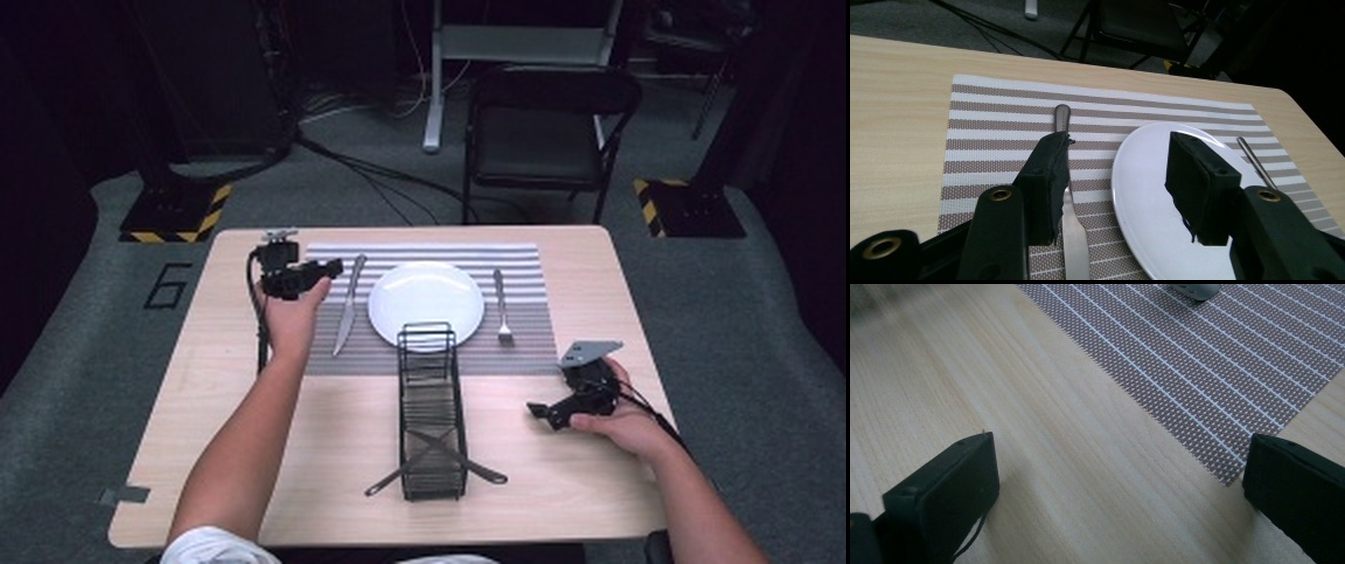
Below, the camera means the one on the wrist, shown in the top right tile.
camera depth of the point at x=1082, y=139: 0.269 m
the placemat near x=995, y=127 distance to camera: 0.243 m
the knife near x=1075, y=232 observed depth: 0.208 m
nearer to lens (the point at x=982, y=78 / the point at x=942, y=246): the point at x=942, y=246
